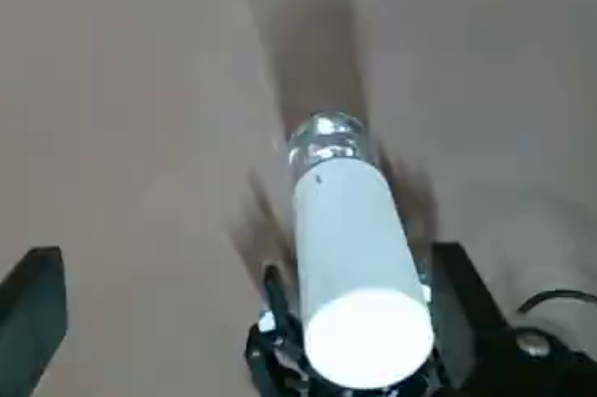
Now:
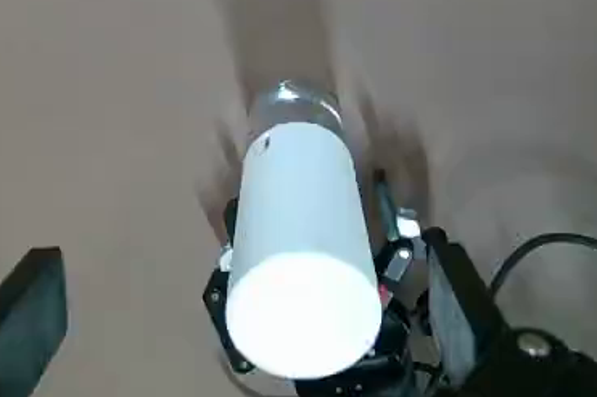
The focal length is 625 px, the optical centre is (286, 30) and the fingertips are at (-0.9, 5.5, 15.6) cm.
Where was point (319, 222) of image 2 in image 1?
[374, 259]
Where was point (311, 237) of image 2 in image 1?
[370, 274]
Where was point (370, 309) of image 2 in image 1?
[423, 336]
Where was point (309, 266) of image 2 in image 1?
[375, 302]
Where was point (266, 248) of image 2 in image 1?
[334, 285]
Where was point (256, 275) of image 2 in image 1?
[328, 310]
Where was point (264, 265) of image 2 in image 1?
[336, 303]
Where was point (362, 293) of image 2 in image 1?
[417, 324]
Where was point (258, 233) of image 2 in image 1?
[324, 271]
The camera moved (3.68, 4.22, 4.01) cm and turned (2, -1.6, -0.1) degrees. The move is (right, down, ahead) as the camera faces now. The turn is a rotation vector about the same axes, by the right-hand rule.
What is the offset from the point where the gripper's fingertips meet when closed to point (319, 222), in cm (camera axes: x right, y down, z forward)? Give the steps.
Same point in image 1: (374, 259)
Lens distortion: small
With the camera's turn undone = (374, 259) rotated by (-2, 1.6, 0.1) degrees = (393, 285)
Disparity in x = 393 - 319 = 74 px
Pixels from centre = 393 - 286 = 107 px
Depth = (focal length * move right - pixels from centre * move ahead) / disparity = (625 * 3.68 - 107 * 4.01) / 74 = (2300 - 429.07) / 74 = 1870.93 / 74 = 25.3 cm
Right of the camera = (x - centre x) * depth / focal length = (319 - 286) * 25.3 / 625 = 1.3 cm
Down from the camera = (y - centre y) * depth / focal length = (222 - 30) * 25.3 / 625 = 7.8 cm
From the fingertips = (right, down, depth) - fingertips = (1.3, 7.8, 25.3) - (-0.9, 5.5, 15.6) = (2.2, 2.3, 9.7) cm
Is that point where the fingertips would close? no
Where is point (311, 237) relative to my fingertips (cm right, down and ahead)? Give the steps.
Same point in image 1: (370, 274)
Lens distortion: small
With the camera's turn undone = (370, 274) rotated by (-2, 1.6, 0.1) degrees = (389, 301)
Disparity in x = 389 - 311 = 78 px
Pixels from centre = 389 - 286 = 103 px
Depth = (focal length * move right - pixels from centre * move ahead) / disparity = (625 * 3.68 - 103 * 4.01) / 78 = (2300 - 413.03) / 78 = 1886.97 / 78 = 24.2 cm
Right of the camera = (x - centre x) * depth / focal length = (311 - 286) * 24.2 / 625 = 1.0 cm
Down from the camera = (y - centre y) * depth / focal length = (237 - 30) * 24.2 / 625 = 8.0 cm
From the fingertips = (right, down, depth) - fingertips = (1.0, 8.0, 24.2) - (-0.9, 5.5, 15.6) = (1.9, 2.5, 8.6) cm
Is that point where the fingertips would close? no
